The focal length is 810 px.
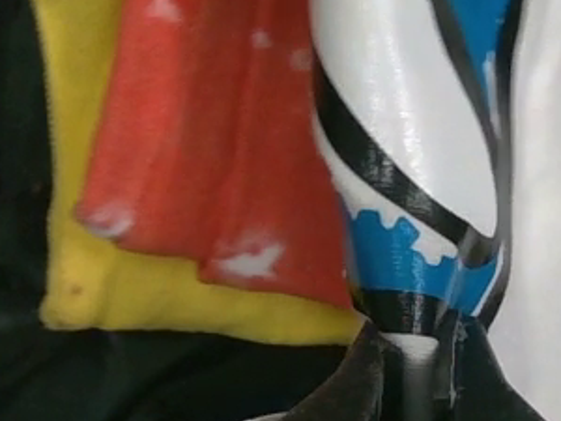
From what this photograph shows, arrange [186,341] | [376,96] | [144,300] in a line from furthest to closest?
1. [186,341]
2. [144,300]
3. [376,96]

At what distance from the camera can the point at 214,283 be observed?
0.636 ft

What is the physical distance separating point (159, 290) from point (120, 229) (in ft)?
0.106

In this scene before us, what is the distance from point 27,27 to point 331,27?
0.134 metres

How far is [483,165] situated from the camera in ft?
0.387

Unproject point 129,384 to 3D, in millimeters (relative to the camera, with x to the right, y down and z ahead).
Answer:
(-38, 46, 225)

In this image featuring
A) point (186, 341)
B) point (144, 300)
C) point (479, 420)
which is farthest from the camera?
point (186, 341)

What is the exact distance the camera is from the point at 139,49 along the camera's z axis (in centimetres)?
17.0

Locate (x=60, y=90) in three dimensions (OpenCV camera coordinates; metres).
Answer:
(-0.048, -0.027, 0.199)

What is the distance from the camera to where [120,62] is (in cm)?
17.1

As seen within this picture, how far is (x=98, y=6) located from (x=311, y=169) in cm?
5.9

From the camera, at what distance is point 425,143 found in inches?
4.51

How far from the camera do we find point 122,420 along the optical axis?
0.736 feet

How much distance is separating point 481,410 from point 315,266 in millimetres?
100

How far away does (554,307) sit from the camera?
203 mm

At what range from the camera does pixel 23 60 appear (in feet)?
0.748

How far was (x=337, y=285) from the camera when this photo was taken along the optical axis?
19.3 centimetres

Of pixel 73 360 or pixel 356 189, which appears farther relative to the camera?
pixel 73 360

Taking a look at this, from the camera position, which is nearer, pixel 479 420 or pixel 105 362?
pixel 479 420

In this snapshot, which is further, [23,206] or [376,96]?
[23,206]

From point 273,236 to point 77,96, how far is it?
5.6 centimetres

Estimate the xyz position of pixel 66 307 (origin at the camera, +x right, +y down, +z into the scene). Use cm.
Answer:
(-4.7, 2.3, 20.1)

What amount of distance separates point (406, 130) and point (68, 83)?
0.352 feet
